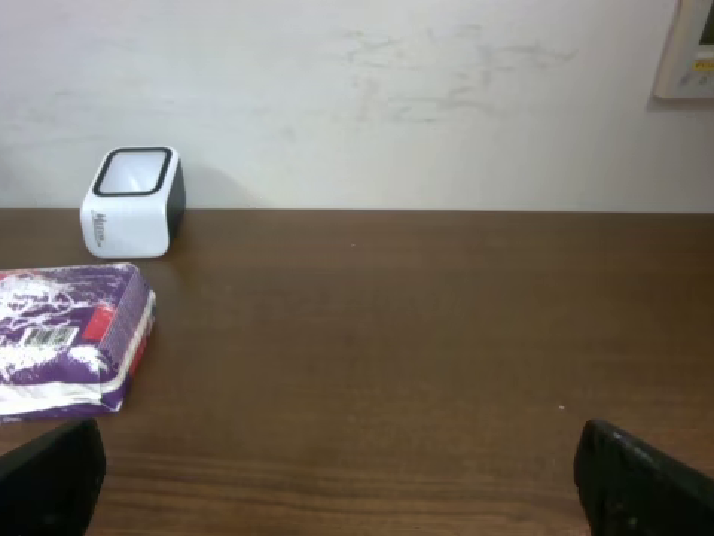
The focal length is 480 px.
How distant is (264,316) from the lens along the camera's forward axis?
421 millimetres

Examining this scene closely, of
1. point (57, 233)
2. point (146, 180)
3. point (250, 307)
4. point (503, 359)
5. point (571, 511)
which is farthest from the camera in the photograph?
point (57, 233)

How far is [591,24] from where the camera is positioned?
51.8 centimetres

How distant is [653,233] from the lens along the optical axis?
58.0 centimetres

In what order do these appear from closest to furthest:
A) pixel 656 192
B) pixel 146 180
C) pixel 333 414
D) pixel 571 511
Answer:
pixel 571 511
pixel 333 414
pixel 146 180
pixel 656 192

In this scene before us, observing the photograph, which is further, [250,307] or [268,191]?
[268,191]

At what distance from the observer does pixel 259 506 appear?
26.4 centimetres

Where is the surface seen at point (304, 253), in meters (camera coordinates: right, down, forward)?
(-0.058, -0.015, 0.526)

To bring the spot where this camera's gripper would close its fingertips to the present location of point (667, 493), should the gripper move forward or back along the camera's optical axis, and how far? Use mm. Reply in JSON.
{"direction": "back", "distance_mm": 24}

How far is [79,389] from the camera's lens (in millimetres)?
301

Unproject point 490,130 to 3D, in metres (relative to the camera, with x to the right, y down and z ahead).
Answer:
(0.158, -0.163, 0.579)

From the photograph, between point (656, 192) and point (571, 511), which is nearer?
point (571, 511)

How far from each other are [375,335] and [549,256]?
0.24 metres

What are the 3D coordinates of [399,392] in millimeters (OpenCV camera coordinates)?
(30, 88, 345)

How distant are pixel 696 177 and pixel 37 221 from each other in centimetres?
83.0

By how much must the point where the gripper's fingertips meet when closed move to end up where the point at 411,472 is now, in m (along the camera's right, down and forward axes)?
(0.036, 0.087, 0.192)

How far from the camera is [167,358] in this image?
37.1 cm

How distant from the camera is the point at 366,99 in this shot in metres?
0.56

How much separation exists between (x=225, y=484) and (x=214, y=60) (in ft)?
1.49

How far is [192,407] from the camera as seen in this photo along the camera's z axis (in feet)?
1.08

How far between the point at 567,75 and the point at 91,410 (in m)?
0.57

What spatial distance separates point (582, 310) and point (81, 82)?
1.956 ft

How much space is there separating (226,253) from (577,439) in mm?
376

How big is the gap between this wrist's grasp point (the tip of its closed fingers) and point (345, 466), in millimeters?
212

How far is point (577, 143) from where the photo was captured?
0.59m

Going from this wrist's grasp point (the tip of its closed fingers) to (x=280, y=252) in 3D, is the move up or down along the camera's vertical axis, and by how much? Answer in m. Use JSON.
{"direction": "up", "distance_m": 0.051}

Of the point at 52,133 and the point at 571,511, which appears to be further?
the point at 52,133
